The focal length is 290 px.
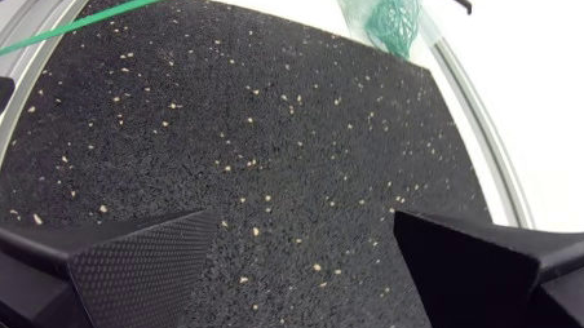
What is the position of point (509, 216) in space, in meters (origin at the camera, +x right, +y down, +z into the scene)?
(0.373, 0.100, 0.402)

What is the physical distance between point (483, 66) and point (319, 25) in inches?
14.98

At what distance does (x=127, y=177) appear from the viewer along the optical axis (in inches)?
8.24

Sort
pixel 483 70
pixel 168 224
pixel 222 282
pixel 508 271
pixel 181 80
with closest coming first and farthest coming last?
pixel 508 271, pixel 168 224, pixel 222 282, pixel 181 80, pixel 483 70

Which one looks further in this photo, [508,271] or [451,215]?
[451,215]

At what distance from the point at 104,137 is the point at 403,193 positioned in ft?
1.02

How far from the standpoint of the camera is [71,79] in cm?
22.2

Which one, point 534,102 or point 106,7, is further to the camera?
point 534,102

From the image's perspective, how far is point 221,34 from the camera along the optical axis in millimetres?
330

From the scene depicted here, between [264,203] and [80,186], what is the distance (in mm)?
156

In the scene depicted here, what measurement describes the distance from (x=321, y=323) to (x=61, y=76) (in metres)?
0.33

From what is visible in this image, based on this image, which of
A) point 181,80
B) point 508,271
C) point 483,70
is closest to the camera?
point 508,271

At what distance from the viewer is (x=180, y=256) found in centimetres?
7.9

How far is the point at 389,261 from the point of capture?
0.26 metres

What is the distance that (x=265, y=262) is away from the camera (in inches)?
8.74

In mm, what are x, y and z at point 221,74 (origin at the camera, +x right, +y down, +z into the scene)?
(-77, -95, 299)

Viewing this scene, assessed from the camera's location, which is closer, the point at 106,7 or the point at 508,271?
the point at 508,271

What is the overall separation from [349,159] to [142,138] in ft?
0.68

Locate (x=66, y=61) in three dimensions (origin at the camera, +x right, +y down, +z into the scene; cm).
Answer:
(-23.9, -10.0, 22.6)

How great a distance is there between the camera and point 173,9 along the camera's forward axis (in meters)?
0.32

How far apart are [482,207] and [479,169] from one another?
0.318 ft

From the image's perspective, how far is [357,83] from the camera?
384 mm

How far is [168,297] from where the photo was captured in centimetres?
7.3
